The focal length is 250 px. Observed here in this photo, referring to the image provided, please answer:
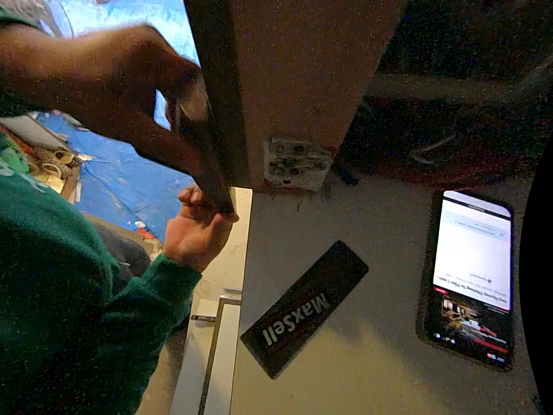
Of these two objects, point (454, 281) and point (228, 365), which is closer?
point (454, 281)

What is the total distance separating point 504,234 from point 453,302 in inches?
3.83

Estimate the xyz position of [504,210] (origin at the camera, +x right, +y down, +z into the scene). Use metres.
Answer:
(0.243, 0.004, 0.263)

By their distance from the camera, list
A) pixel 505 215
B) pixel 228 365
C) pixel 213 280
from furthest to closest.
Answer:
1. pixel 213 280
2. pixel 228 365
3. pixel 505 215

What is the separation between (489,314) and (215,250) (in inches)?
12.27

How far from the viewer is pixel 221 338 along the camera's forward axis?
67.8 cm

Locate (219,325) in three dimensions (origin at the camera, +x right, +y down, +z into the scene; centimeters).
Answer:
(-16.3, 33.5, 70.3)

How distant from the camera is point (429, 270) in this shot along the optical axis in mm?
244

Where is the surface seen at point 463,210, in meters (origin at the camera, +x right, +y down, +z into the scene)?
(0.200, 0.004, 0.264)

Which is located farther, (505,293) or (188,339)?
(188,339)

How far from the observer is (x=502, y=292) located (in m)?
0.233

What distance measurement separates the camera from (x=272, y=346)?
216 millimetres

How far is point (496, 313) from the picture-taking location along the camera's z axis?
8.89 inches

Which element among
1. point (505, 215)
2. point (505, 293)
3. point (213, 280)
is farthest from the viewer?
point (213, 280)

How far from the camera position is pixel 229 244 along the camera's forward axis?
2.827ft

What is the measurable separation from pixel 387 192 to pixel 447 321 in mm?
138

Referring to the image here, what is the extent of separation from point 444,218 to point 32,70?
1.223 feet

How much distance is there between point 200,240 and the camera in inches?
13.06

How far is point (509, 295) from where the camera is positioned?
0.760 ft

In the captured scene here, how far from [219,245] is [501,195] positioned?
0.346 metres

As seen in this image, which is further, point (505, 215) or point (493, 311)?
point (505, 215)

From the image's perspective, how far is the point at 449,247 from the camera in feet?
0.816

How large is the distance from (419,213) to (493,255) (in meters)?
0.077
